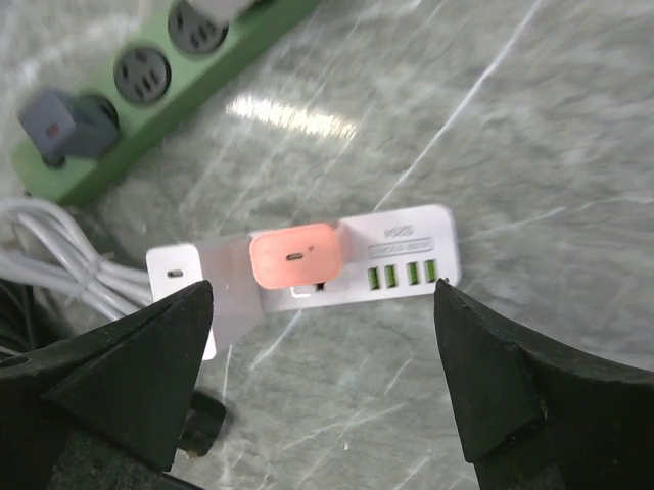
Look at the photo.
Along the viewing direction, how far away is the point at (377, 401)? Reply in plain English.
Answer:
It's roughly 0.265 m from the lens.
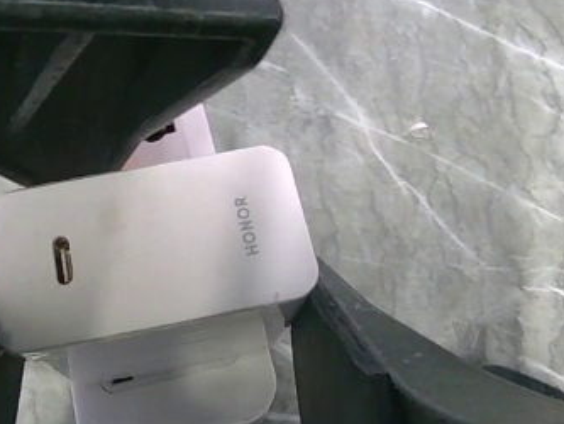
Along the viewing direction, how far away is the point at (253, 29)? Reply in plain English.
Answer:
It's roughly 0.078 m from the lens.
